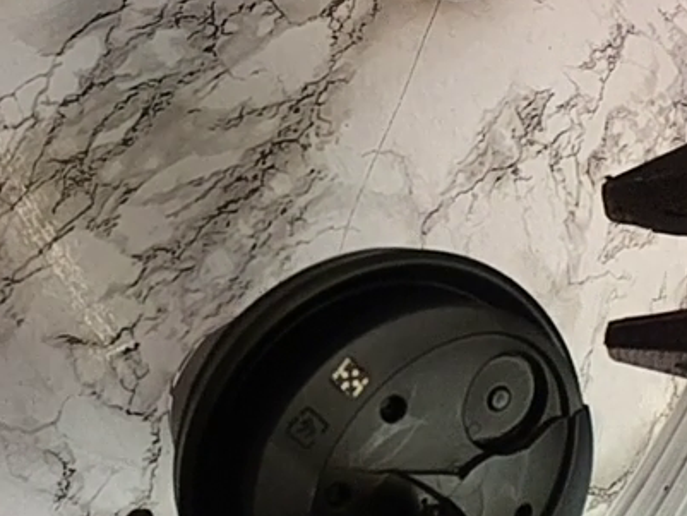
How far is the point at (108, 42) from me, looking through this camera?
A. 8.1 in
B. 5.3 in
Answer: A
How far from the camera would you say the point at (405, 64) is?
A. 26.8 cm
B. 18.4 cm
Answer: A
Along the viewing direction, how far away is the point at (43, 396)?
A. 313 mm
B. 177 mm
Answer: B
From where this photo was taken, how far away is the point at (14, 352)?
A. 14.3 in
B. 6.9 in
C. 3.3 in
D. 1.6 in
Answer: B
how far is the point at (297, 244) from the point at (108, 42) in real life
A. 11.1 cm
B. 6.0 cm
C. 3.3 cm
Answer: A
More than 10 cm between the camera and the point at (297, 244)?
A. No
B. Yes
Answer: B
